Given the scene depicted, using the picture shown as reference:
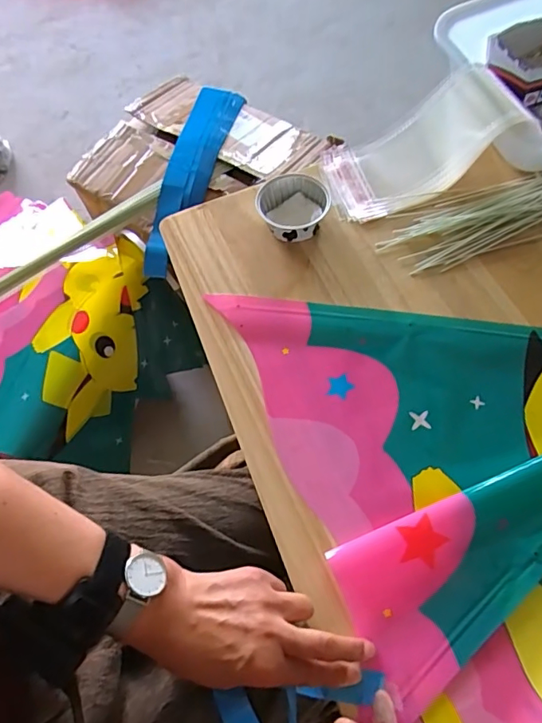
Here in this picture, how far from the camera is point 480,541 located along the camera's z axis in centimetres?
43.8

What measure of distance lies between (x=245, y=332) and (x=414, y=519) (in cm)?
25.2

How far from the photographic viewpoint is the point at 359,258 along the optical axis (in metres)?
0.585

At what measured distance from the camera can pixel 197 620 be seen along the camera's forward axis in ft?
1.214

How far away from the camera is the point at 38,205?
104.7cm

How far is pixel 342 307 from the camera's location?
552 mm

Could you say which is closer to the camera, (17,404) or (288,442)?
(288,442)

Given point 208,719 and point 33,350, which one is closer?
point 208,719

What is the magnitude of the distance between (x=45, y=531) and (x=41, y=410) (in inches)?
20.66

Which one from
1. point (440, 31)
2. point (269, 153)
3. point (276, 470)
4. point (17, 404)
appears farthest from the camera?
point (269, 153)

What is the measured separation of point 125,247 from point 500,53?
2.229 feet

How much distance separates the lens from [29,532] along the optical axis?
0.332m

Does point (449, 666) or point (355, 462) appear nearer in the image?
point (449, 666)

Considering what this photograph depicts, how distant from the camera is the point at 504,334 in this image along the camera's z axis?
532mm

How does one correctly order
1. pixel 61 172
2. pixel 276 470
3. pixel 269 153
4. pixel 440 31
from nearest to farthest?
pixel 276 470 < pixel 440 31 < pixel 269 153 < pixel 61 172

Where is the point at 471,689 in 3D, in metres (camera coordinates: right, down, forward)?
(0.160, 0.261, 0.405)

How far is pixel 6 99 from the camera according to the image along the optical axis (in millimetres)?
1614

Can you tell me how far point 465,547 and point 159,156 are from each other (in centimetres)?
82.4

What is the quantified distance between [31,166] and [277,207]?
1.159m

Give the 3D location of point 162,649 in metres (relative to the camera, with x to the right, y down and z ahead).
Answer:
(-0.078, 0.206, 0.364)

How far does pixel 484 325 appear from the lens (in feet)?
1.769

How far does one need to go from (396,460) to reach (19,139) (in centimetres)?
162.4

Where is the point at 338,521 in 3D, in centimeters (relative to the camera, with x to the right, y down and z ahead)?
(6.1, 14.6, 46.2)
